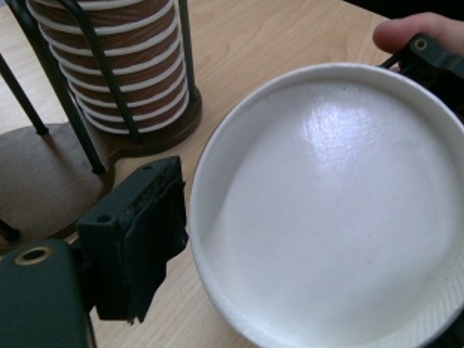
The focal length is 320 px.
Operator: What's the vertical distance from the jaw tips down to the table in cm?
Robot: 11.5cm
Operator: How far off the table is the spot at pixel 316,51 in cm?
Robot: 0.0cm
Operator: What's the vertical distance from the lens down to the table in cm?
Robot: 20.7cm
